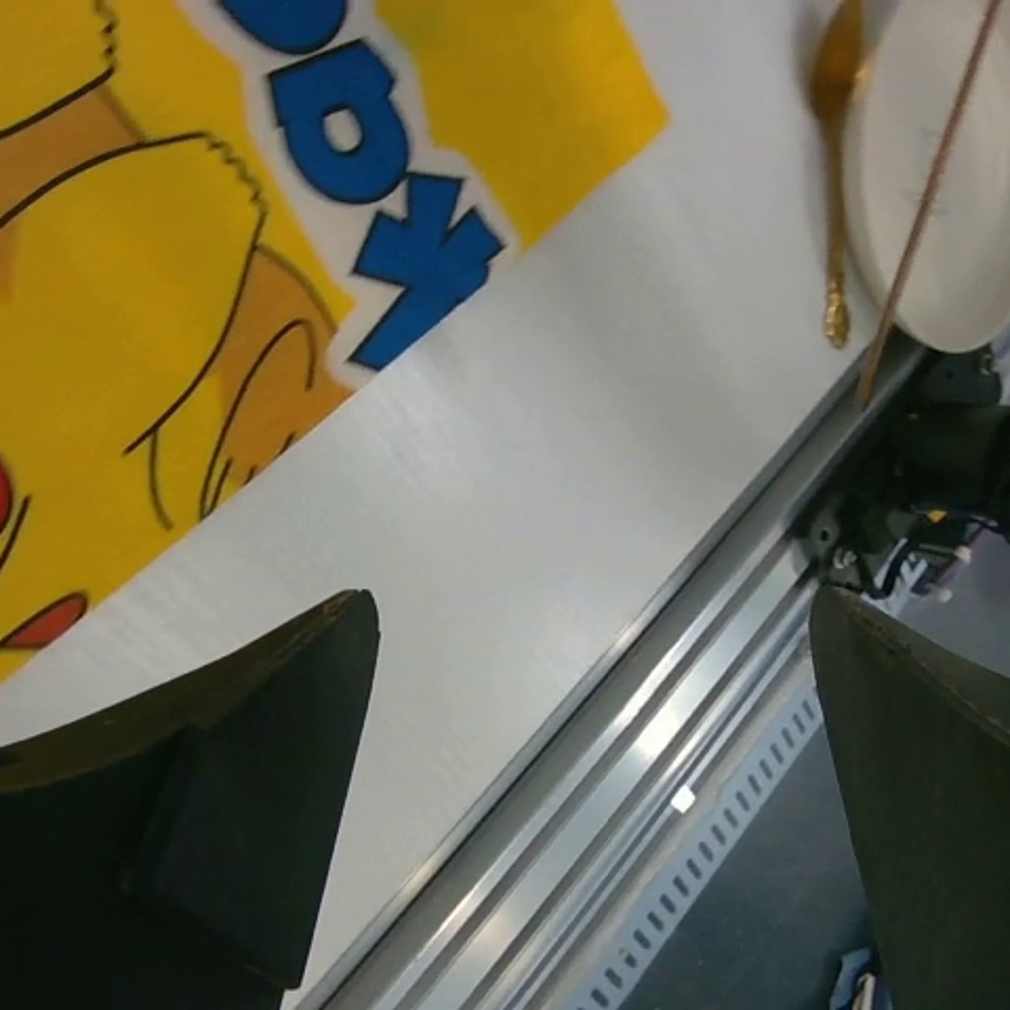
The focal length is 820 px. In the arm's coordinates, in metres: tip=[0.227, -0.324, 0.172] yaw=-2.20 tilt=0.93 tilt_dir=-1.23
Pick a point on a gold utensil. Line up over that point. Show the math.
Gold utensil: pixel (838, 57)
Going straight down, the gripper lands at: (312, 511)
Offset right in the image ~ 0.253 m
Offset up in the image ~ 0.191 m
Image right, in the arm's axes = (cos(yaw), sin(yaw)) = (cos(-2.20), sin(-2.20)) = (-0.589, -0.808)
Image up, in the arm's axes = (-sin(yaw), cos(yaw)) = (0.808, -0.589)
Move = offset right * image right + offset up * image up = 0.253 * (-0.589, -0.808) + 0.191 * (0.808, -0.589) = (0.005, -0.317) m
Target = tip + move = (0.227, -0.324) + (0.005, -0.317) = (0.232, -0.641) m
Length of the move = sqrt(0.005**2 + (-0.317)**2) = 0.317 m
Lined up before moving (within 0.02 m)? 0.317 >= 0.02, so no
